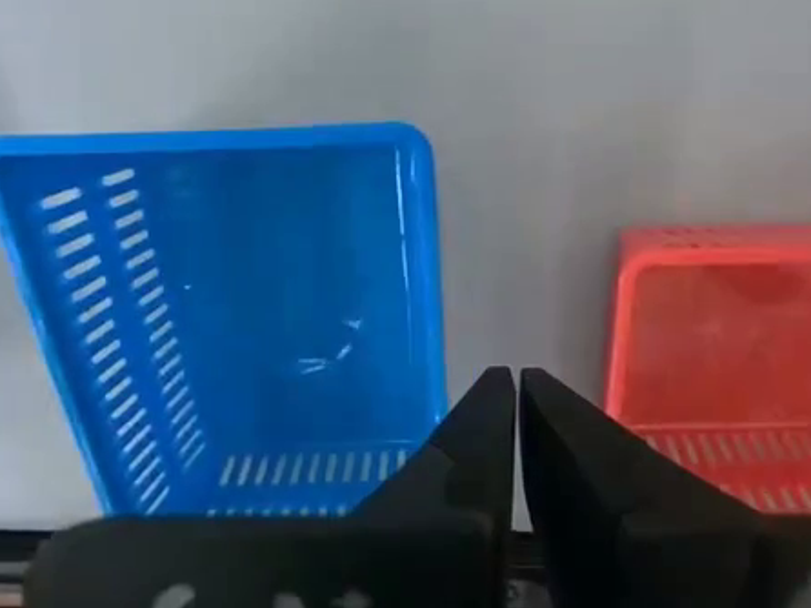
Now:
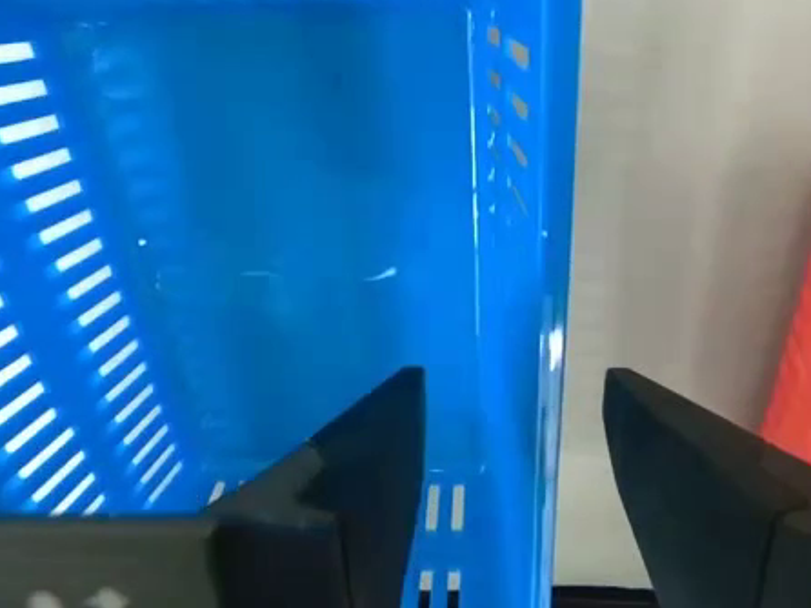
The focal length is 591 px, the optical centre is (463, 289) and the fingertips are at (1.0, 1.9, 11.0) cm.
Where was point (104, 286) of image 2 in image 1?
[168, 334]
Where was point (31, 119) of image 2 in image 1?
[136, 233]
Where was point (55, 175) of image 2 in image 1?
[146, 265]
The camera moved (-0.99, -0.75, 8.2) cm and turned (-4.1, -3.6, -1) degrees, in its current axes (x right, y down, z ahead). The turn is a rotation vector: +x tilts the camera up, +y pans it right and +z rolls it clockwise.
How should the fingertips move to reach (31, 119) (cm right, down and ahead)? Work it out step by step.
Same point in image 1: (136, 233)
Lens distortion: small
With the camera's turn undone = (136, 233) rotated by (4.1, 3.6, 1) degrees = (181, 187)
Parallax in x = 181 - 31 = 150 px
Pixels from centre = 181 - 463 = -282 px
Depth = (focal length × move right - pixels from centre × move ahead) / parallax = (591 × (-0.99) - (-282) × 8.2) / 150 = (-585.09 - (-2312.4)) / 150 = 1727.31 / 150 = 11.5 cm
Right of the camera = (x - centre x) × depth / focal length = (31 - 463) × 11.5 / 591 = -8.4 cm
Down from the camera = (y - centre y) × depth / focal length = (119 - 289) × 11.5 / 591 = -3.3 cm
From the fingertips = (right, down, depth) - fingertips = (-8.4, -3.3, 11.5) - (1.0, 1.9, 11.0) = (-9.4, -5.2, 0.5) cm
Between the fingers? no
